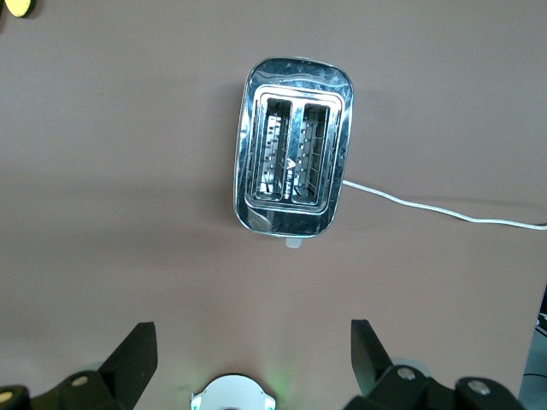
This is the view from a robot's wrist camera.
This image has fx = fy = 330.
Operator: how much do we translate the arm in the plane normal to the approach direction to target the toaster seen at (293, 158)
Reply in plain English.
Robot: Before approaching the toaster seen at (293, 158), the arm must first move 39 mm to the right and 92 mm up.
Operator: Would a 700 mm advance of the TCP along its approach vector fall short of the toaster seen at (293, 158)? (Y/N)
Robot: N
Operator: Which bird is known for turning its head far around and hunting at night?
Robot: The owl
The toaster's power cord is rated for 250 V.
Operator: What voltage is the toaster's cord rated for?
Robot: 250 V
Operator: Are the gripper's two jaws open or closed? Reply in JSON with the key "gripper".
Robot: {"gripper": "open"}
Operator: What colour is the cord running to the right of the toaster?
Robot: The cord is white.
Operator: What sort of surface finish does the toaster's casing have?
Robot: Shiny and mirror-like
